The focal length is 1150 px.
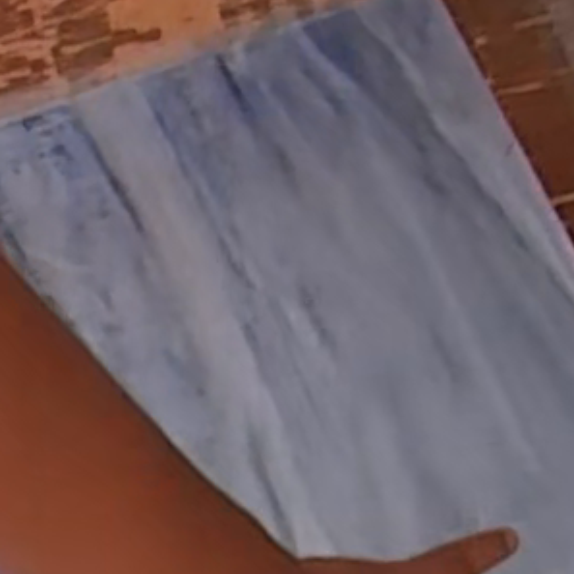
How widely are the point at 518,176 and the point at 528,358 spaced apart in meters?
0.090

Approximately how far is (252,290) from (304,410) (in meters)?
0.058

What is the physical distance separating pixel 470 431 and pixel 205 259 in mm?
136

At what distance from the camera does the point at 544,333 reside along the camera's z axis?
53.9 cm

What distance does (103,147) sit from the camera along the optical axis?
1.780 ft

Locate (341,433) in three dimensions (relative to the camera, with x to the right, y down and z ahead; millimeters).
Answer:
(22, 62, 515)

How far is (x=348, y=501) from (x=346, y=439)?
0.085 feet

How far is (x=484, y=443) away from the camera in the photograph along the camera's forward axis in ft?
1.697

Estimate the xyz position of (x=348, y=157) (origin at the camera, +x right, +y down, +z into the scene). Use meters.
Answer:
(0.029, -0.062, 0.552)

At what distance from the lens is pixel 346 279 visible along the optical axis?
21.19 inches

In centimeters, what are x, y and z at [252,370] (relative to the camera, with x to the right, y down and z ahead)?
(-1.6, 3.6, 52.2)

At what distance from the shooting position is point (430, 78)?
0.572 meters

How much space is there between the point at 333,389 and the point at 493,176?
0.429 feet

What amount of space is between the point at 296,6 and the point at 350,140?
0.085 m

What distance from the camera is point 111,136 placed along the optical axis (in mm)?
543

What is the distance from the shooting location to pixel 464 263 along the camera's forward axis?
543 millimetres

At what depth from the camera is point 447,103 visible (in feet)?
1.860

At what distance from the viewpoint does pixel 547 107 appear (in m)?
0.591
